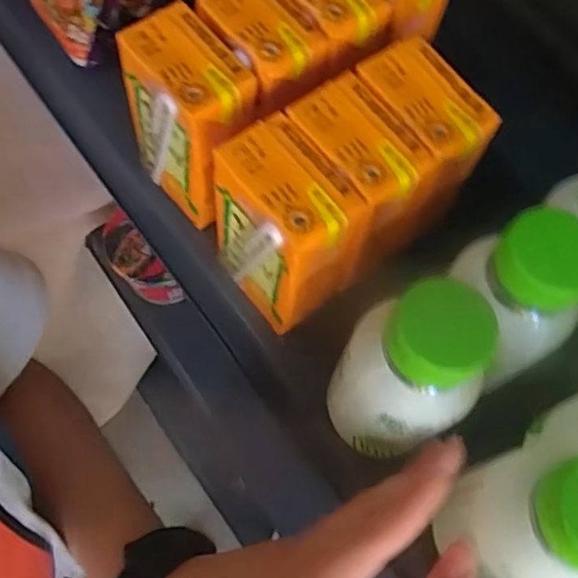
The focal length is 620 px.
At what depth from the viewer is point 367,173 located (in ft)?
0.936

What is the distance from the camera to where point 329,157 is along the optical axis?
0.287m

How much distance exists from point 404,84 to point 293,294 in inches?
4.65

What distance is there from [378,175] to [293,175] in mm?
39

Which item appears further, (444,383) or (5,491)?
(5,491)

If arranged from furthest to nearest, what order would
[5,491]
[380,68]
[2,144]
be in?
[2,144] > [380,68] > [5,491]

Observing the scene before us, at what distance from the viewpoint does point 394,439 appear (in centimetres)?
29.0

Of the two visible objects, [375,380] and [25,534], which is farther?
[25,534]

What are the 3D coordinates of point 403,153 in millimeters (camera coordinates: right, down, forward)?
(53, -63, 290)

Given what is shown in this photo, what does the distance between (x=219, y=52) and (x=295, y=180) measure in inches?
3.37

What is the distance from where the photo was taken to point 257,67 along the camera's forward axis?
12.20 inches

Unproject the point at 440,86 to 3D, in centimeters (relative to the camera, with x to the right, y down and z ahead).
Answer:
(7.5, -10.1, 31.1)

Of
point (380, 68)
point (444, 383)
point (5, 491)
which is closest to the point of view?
point (444, 383)

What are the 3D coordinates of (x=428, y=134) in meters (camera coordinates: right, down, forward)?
(0.066, -0.074, 0.298)

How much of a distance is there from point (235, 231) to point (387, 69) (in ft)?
0.368

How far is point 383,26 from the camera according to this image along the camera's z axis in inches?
13.48

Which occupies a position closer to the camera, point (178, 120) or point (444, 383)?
point (444, 383)

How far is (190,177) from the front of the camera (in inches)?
13.65

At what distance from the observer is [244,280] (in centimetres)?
35.5

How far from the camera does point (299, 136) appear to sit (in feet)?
0.953

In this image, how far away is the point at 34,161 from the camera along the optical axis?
696 millimetres

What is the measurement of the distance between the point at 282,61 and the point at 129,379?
3.328 ft
